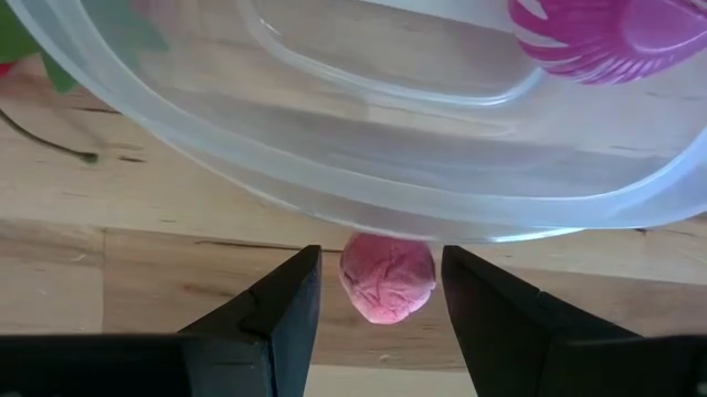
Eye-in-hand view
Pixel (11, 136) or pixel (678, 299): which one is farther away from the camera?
Pixel (678, 299)
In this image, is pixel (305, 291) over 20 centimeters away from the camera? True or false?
False
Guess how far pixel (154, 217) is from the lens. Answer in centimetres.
11.2 centimeters
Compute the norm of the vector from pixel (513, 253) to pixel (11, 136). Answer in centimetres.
16.3 centimeters
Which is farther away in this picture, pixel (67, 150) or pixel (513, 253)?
Pixel (513, 253)
